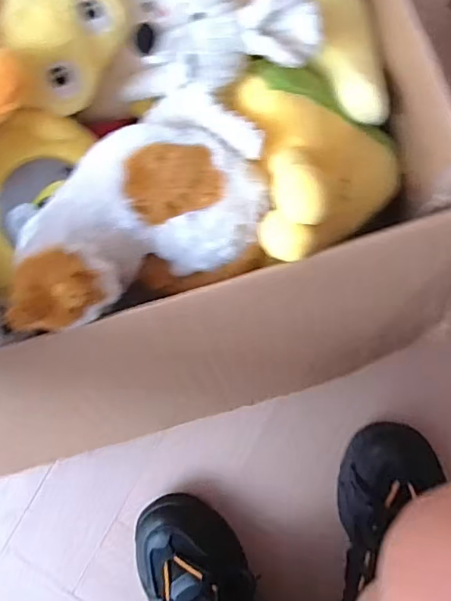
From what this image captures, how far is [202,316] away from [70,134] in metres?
0.206

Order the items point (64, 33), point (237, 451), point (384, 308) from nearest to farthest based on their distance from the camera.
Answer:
point (64, 33) < point (384, 308) < point (237, 451)

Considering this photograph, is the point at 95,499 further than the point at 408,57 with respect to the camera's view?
Yes

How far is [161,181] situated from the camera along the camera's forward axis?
39.1 cm

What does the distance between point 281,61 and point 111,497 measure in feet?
1.775

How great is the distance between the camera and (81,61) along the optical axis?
0.418 metres

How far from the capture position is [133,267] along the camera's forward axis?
43.7cm

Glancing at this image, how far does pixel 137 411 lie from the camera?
52.7 cm

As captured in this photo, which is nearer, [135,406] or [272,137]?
[272,137]

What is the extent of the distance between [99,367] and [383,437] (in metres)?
0.310

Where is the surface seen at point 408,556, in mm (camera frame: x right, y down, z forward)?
(71, 98, 217)

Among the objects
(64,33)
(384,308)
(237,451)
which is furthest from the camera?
(237,451)

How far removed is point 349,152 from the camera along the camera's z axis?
445 millimetres

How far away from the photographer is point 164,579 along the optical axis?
1.908ft

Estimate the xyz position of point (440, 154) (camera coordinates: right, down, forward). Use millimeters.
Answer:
(175, -120, 425)

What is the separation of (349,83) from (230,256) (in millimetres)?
179

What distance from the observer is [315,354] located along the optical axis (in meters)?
0.503

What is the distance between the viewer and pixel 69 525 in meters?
0.674

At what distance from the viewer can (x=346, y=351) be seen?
0.512 meters

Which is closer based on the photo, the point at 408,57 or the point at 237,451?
the point at 408,57

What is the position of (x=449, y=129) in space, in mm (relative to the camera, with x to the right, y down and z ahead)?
(172, -133, 400)

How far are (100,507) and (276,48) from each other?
0.564 meters

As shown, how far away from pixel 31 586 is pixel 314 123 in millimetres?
632
